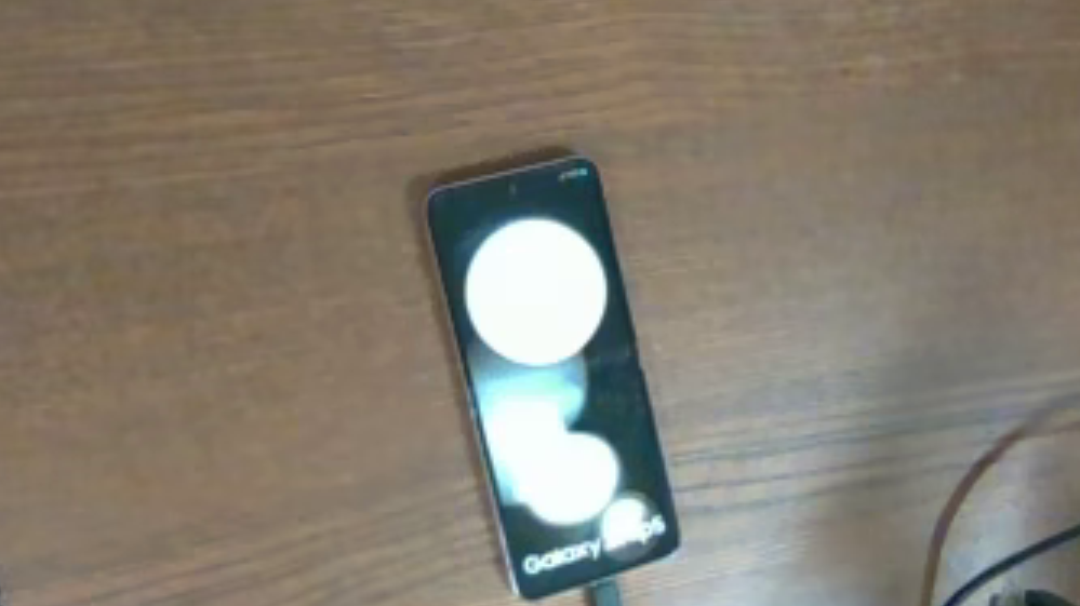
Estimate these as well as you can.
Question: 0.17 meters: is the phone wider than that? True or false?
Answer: false

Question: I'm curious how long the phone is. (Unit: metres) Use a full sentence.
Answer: The real-world length of the phone comes to approximately 0.164 meters.

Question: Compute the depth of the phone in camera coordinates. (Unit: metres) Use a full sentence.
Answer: The phone has a depth from the camera of 0.408 meters.

